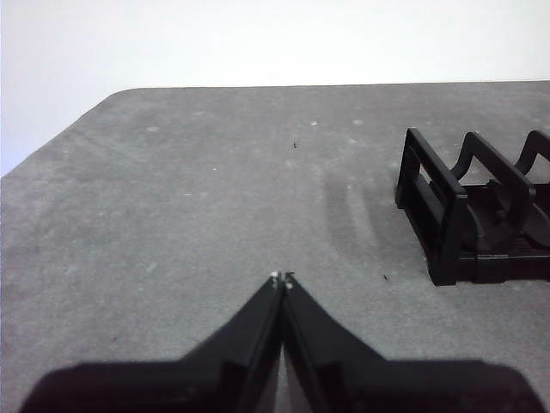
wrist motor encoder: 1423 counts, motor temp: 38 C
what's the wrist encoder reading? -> 1423 counts
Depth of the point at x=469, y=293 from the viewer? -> 29 cm
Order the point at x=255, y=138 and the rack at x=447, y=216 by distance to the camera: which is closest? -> the rack at x=447, y=216
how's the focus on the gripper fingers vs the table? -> gripper blurry near the camera, table fairly sharp
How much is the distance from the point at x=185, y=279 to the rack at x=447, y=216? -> 20 cm
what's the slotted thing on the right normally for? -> holding dishes or similar items upright
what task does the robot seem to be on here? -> Unclear, but it may be about to put something in the black rack or move it.
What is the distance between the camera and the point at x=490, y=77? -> 75 cm
